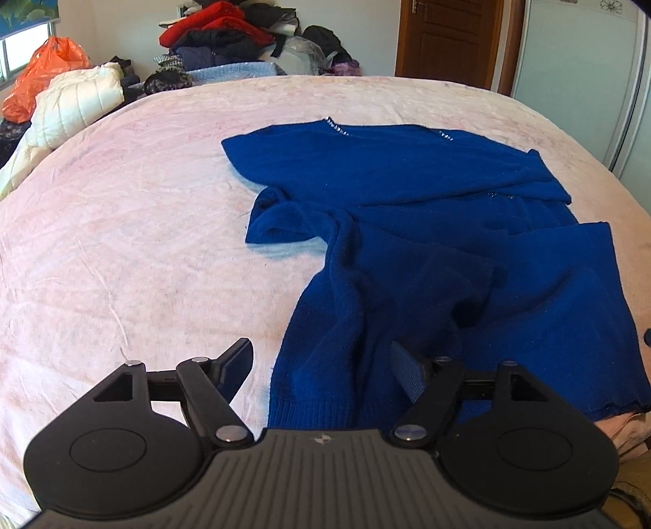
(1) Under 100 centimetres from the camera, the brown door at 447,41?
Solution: no
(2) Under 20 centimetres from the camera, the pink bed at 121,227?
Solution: no
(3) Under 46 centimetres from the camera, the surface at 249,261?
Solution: yes
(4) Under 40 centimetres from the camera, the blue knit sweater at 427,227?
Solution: yes
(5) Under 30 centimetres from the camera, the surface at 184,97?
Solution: no
